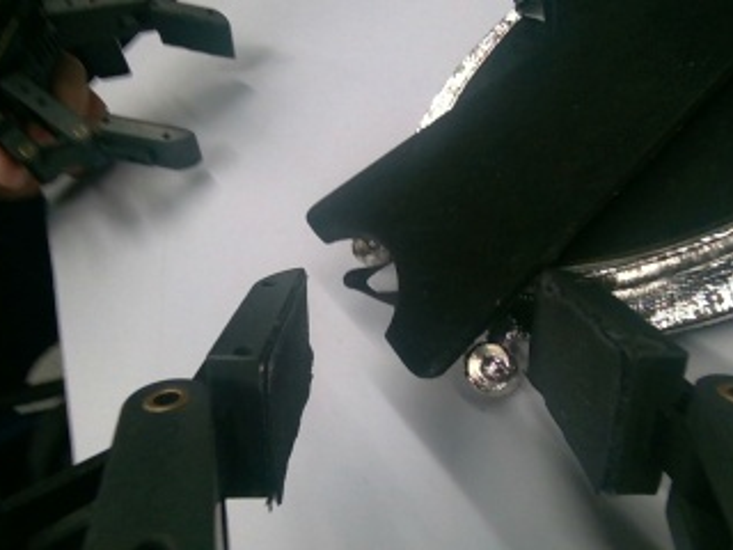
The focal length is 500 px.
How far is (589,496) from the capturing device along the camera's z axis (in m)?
0.094

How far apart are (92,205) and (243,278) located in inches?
6.74

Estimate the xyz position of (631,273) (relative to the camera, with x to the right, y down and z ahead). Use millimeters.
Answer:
(54, 0, 100)

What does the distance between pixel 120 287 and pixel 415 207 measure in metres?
0.176

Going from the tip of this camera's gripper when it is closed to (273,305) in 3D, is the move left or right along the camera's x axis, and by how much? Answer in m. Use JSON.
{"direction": "left", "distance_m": 0.027}

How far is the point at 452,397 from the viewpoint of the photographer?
119 millimetres

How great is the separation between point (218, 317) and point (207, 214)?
6.3 centimetres

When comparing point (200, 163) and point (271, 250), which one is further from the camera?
point (200, 163)

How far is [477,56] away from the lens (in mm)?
162

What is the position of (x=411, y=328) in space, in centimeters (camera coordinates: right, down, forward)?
(0.9, 1.0, 9.6)

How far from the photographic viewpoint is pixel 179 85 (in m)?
0.328

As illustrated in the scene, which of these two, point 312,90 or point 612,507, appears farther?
point 312,90

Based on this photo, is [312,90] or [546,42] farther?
[312,90]

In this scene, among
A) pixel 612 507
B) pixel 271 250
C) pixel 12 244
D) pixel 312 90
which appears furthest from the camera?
pixel 12 244

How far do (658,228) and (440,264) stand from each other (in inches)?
2.05

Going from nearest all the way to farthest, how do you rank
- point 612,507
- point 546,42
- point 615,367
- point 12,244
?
point 615,367
point 612,507
point 546,42
point 12,244

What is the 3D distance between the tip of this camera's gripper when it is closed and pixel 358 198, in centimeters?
2.9

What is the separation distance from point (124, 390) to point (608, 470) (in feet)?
0.575

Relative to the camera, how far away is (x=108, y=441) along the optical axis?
17.9 centimetres

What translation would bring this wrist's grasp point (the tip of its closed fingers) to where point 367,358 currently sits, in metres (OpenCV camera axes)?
(-0.011, 0.017, 0.026)

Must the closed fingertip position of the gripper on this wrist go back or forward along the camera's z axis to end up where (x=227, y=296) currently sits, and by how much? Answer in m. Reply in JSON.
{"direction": "forward", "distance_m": 0.074}

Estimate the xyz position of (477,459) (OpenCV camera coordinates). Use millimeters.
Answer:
(24, 40, 109)

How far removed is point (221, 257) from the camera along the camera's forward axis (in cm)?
20.1

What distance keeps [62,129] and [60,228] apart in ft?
0.369

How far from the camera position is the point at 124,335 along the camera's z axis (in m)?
0.209

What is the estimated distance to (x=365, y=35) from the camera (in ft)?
0.763

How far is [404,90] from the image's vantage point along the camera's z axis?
0.194 meters
